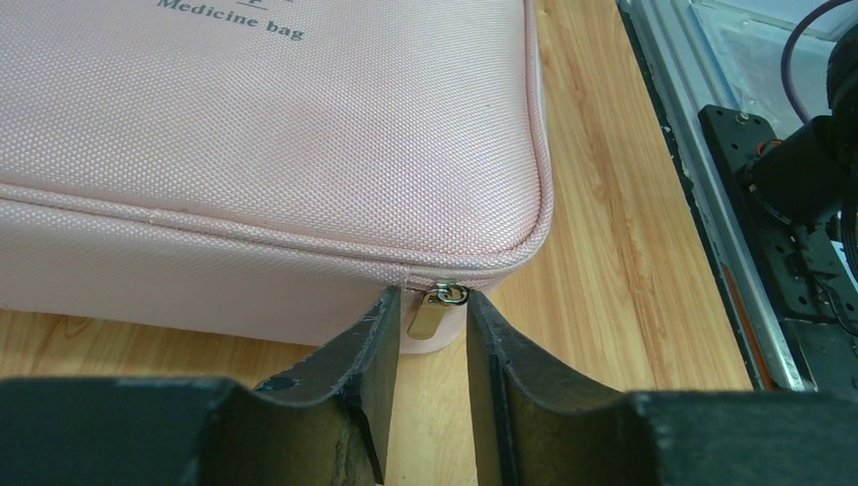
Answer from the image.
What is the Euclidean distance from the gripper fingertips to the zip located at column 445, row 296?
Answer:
roughly 1.1 cm
